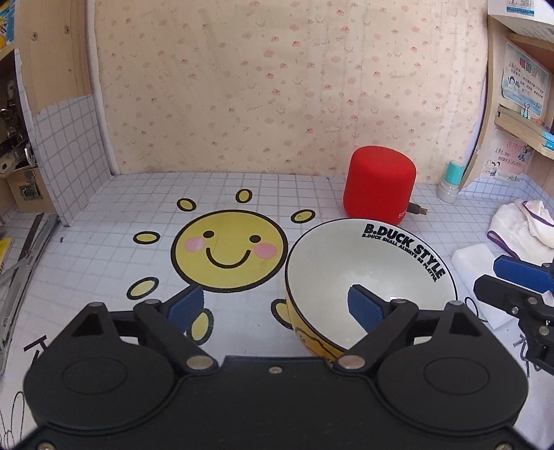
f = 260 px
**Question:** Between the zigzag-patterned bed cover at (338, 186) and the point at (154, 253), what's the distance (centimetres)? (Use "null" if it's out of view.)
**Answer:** null

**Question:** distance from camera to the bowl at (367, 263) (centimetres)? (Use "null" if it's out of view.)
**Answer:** Maybe 19.4 centimeters.

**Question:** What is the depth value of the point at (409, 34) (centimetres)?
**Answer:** The camera is 22.7 centimeters from the point at (409, 34).

